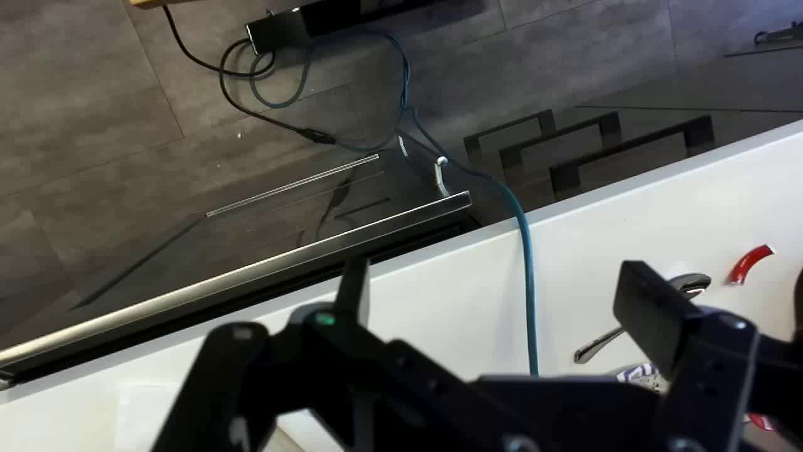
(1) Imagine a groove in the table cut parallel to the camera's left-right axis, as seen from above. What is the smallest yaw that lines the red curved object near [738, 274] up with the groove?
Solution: 50°.
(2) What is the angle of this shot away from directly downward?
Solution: 17°.
